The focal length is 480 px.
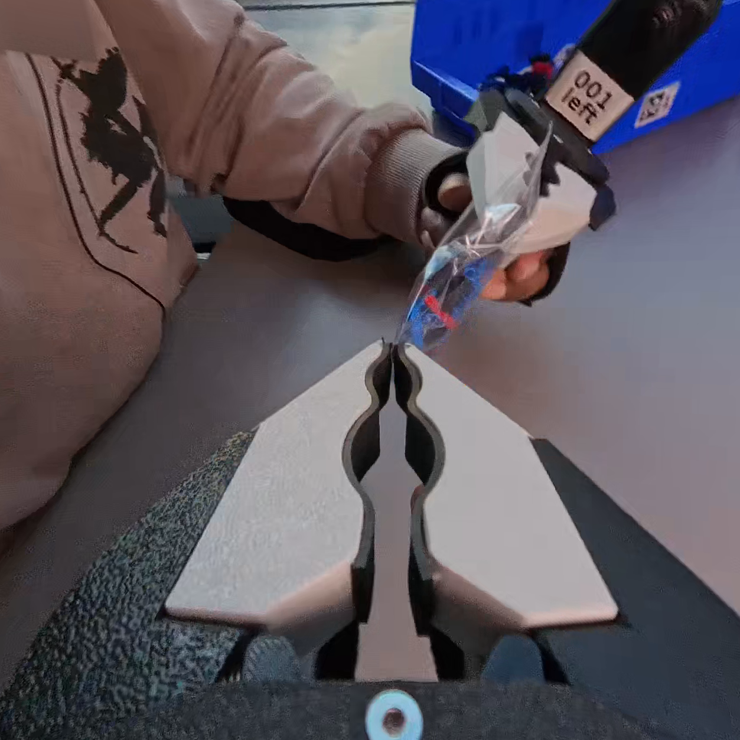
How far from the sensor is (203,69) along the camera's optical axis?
390mm

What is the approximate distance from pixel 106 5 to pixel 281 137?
0.14 metres

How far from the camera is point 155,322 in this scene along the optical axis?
370mm

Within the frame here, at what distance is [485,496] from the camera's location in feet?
0.26

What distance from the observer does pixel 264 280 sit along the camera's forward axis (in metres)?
0.41

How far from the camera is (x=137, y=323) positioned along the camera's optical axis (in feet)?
1.17

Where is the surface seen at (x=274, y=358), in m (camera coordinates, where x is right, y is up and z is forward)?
(-0.068, 0.007, 0.353)

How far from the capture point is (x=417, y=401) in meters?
0.10

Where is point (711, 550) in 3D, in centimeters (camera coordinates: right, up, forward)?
(17.5, -9.3, 22.9)

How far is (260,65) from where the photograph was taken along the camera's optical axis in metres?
0.39

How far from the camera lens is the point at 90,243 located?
0.33m

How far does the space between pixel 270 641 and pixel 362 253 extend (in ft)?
1.22

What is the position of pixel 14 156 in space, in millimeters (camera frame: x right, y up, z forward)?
(-199, 119, 286)

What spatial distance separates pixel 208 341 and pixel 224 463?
0.30 meters

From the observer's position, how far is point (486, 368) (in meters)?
0.32
